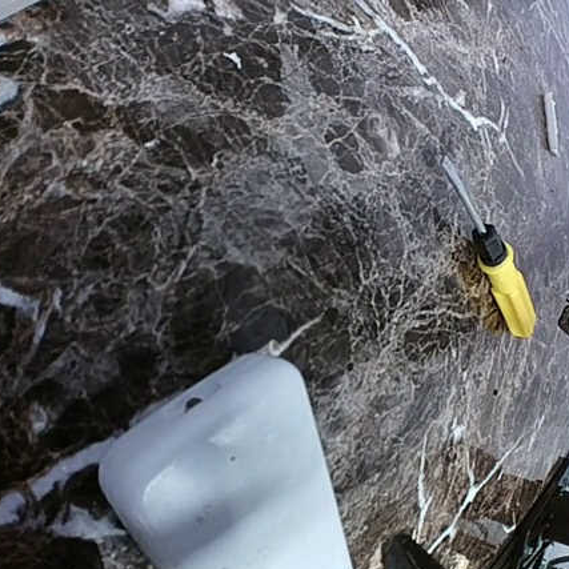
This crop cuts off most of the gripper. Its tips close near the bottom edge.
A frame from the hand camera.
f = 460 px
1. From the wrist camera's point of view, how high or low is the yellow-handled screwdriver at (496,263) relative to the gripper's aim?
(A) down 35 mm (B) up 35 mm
(B)
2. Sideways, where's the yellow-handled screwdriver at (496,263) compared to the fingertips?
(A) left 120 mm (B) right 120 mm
(B)
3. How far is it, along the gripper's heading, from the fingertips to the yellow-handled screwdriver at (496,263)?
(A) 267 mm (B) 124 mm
(B)
